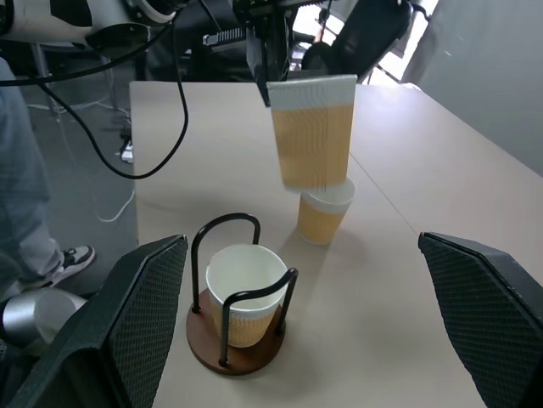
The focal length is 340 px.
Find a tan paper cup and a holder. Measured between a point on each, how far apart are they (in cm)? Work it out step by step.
Tan paper cup: pixel (311, 110), depth ≈ 26.0 cm
Holder: pixel (234, 361), depth ≈ 32.5 cm
Difference across the image ≈ 23.1 cm
Depth difference = 32.5 - 26.0 = 6.5 cm
Distance = √(difference across the image² + depth difference²) = √(23.1² + 6.5²) = 24.0 cm
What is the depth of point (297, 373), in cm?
33.0
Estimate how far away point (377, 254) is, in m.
0.462
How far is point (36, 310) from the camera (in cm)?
44.0
